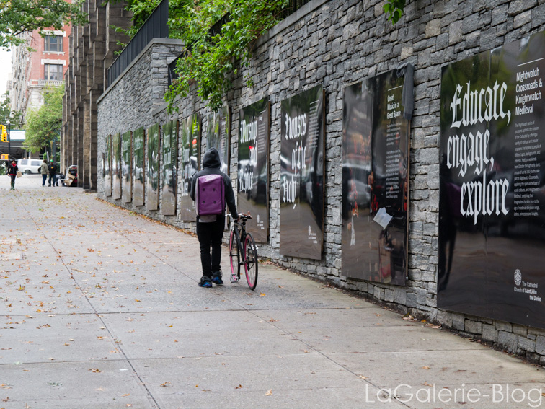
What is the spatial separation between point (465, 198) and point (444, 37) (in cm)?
187

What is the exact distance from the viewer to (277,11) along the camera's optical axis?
13512 millimetres

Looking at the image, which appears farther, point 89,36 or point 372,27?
point 89,36

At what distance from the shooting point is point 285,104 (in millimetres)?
12475

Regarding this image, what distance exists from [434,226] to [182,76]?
12.6 metres

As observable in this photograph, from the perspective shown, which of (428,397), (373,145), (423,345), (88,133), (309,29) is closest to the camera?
(428,397)

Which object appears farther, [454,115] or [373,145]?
[373,145]

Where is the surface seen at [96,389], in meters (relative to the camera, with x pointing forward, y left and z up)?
(5.19, 1.27, -1.33)

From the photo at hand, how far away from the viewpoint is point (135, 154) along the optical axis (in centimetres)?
2699

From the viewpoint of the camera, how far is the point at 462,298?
722cm

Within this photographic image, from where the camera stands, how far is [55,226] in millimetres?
19812

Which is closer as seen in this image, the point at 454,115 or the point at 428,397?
the point at 428,397

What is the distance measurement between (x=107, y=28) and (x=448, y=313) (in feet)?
115

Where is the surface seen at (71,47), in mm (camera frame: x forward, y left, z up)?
(68523, 19207, 14983)

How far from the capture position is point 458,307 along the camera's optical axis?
23.9ft

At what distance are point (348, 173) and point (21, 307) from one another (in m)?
4.62

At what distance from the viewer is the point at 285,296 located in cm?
954

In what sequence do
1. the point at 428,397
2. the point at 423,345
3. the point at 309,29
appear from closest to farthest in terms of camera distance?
the point at 428,397 < the point at 423,345 < the point at 309,29

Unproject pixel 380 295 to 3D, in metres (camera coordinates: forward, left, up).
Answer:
(9.07, -1.36, -1.14)

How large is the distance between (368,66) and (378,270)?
2.75m

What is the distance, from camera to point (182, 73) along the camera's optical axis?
19364mm

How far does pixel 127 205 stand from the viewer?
29.1m

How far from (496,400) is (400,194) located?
12.4 feet
